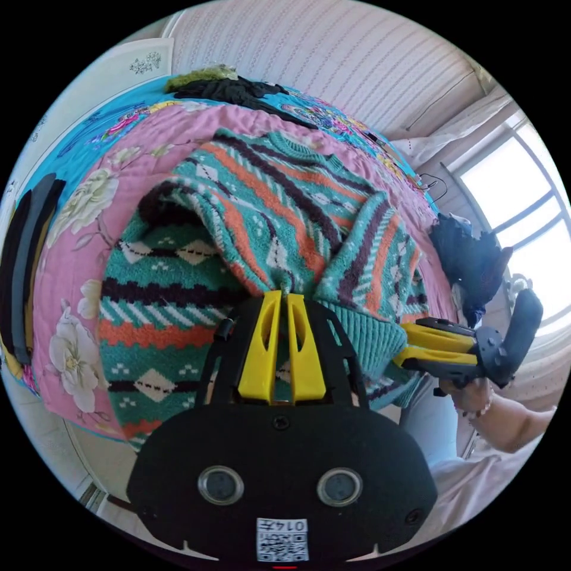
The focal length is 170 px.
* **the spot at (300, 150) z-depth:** 331 millimeters
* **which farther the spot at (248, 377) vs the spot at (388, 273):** the spot at (388, 273)
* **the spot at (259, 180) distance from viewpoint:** 226 millimeters
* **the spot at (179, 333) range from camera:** 145 millimeters
